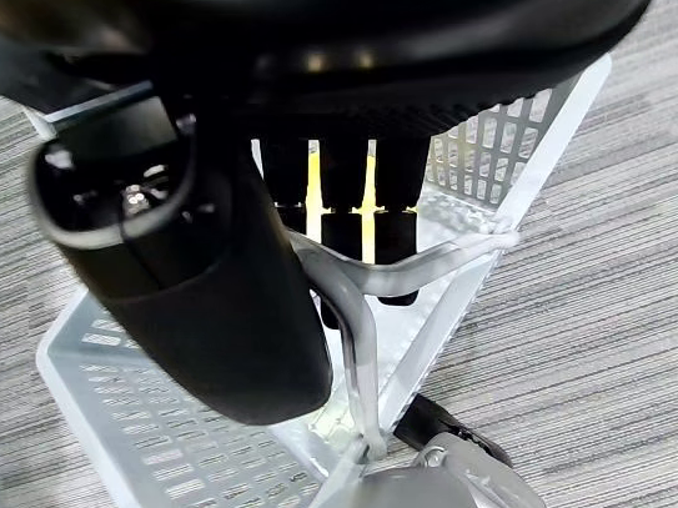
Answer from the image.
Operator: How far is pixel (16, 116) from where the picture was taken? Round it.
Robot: 93 cm.
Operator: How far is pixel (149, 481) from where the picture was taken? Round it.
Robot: 22 cm.
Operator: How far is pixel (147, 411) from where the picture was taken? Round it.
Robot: 27 cm.
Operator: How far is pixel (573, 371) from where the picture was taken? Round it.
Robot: 56 cm.
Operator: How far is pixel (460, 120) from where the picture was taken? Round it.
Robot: 8 cm.
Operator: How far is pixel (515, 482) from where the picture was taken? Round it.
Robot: 23 cm.
